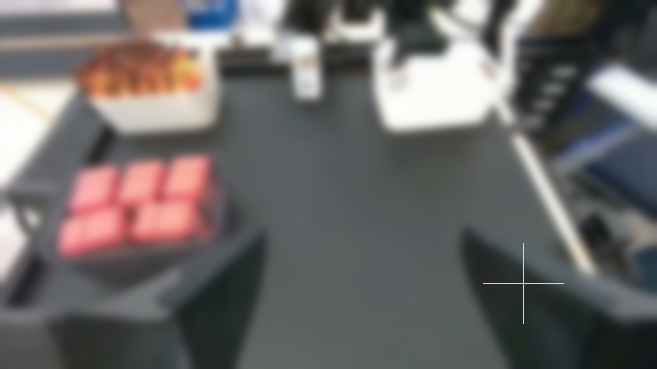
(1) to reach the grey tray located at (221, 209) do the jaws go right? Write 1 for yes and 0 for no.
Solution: 0
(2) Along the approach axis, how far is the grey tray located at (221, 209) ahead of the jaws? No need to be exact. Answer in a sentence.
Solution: Along the tool axis, the grey tray located at (221, 209) sits beyond the tool tip by 27 cm.
